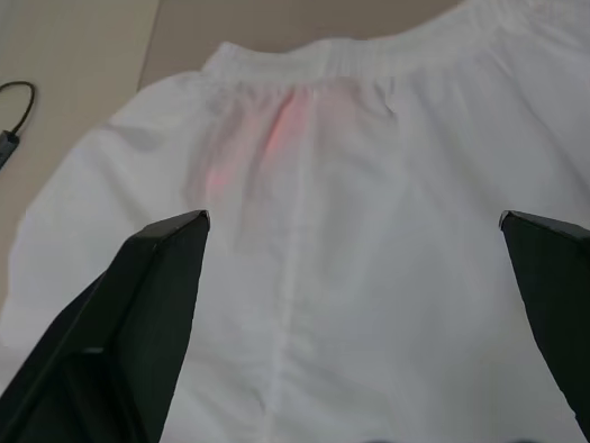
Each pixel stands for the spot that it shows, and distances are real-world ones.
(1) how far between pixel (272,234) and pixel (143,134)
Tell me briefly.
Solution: It's about 15.3 cm.
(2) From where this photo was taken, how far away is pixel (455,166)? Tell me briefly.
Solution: I'd estimate 20.7 cm.
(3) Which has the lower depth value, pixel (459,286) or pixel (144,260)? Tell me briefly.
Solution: Looks like pixel (144,260).
